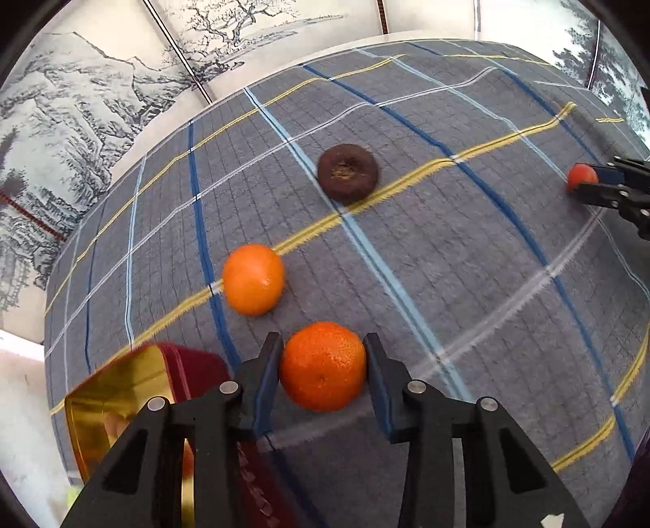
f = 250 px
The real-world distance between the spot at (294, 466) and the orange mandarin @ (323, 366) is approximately 0.075 meters.
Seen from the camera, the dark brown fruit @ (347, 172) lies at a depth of 0.146 meters.
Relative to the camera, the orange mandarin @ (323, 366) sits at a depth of 0.090 meters.
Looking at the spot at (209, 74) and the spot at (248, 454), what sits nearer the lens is the spot at (248, 454).
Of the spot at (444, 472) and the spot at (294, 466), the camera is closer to the spot at (444, 472).
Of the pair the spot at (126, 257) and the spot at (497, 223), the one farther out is the spot at (126, 257).
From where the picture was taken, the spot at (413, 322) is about 0.126 meters away.
